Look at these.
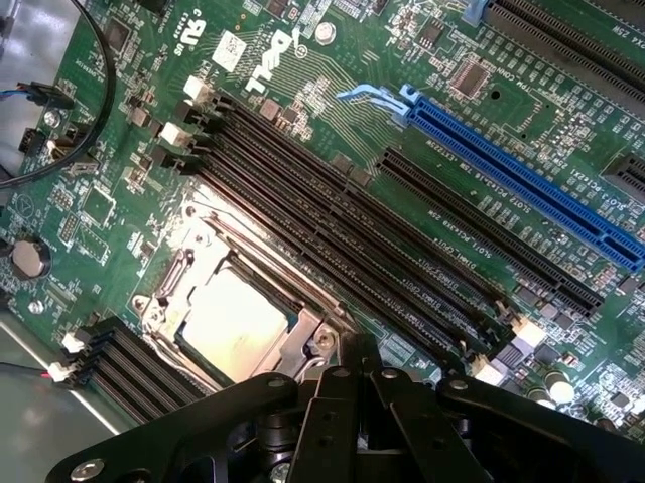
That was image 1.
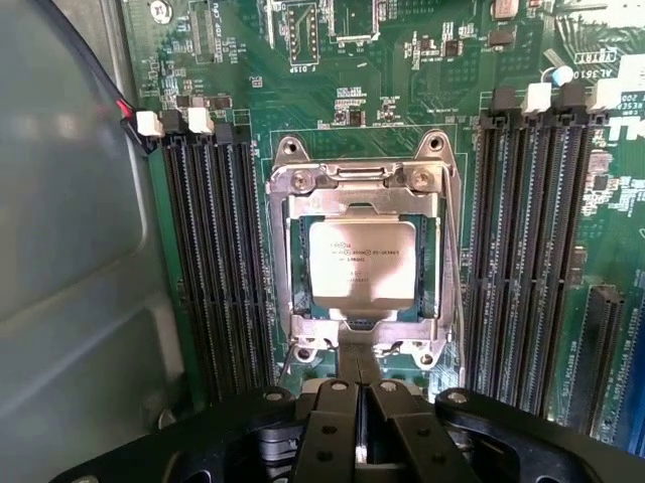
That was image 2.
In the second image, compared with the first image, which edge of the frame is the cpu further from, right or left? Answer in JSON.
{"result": "left"}
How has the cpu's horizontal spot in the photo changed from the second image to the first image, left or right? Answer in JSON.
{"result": "left"}
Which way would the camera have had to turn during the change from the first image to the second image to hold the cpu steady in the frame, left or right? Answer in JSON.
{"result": "right"}
